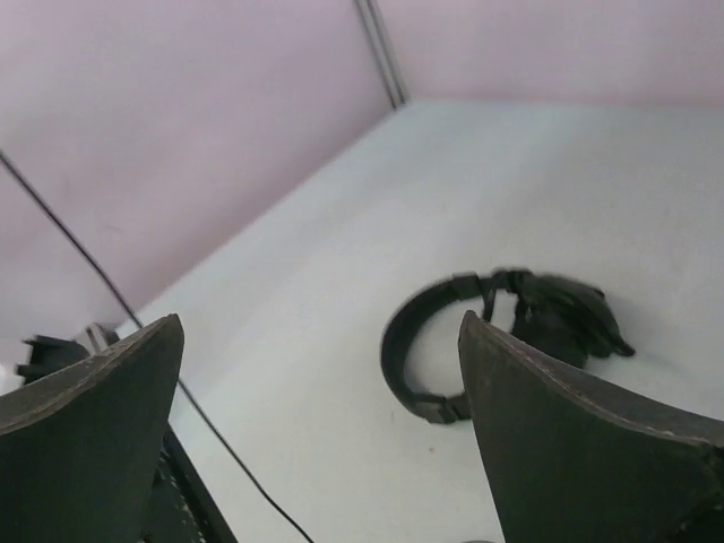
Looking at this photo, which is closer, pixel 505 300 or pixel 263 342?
pixel 505 300

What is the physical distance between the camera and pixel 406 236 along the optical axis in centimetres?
62.8

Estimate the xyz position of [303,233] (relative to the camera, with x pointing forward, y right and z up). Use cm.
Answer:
(72.9, -8.9, 5.7)

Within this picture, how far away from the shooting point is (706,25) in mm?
567

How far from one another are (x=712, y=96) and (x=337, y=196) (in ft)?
1.62

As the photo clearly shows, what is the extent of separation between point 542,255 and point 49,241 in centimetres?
69.4

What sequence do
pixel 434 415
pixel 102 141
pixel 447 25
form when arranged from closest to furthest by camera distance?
1. pixel 434 415
2. pixel 102 141
3. pixel 447 25

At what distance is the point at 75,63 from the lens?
65.6 cm

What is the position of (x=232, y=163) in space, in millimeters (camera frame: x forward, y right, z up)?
(852, -231, 192)

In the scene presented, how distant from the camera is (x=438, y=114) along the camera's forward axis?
859mm

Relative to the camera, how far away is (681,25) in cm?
58.4

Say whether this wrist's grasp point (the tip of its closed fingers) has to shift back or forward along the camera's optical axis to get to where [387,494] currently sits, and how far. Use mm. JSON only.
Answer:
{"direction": "forward", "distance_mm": 239}

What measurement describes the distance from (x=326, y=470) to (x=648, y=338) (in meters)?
0.29

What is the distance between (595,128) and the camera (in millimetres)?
653

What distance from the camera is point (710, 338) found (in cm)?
39.0

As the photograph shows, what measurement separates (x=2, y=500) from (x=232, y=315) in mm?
597

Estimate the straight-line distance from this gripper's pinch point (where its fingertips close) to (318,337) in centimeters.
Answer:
40.8

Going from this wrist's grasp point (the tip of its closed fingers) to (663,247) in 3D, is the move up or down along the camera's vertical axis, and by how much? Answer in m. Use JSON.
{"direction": "up", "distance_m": 0.039}

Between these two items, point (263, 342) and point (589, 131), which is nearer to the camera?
point (263, 342)

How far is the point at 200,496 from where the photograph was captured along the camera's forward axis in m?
0.45

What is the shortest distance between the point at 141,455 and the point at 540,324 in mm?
316

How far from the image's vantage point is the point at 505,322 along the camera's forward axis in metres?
0.47

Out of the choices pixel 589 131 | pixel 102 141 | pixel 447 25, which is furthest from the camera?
pixel 447 25

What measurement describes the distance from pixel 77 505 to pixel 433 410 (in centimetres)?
33.3

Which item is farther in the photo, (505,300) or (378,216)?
(378,216)

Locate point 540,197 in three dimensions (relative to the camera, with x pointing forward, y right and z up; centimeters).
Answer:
(59.0, 20.8, 8.7)

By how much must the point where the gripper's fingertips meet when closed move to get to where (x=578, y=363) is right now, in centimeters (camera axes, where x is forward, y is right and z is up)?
(22.1, 17.2, -5.1)
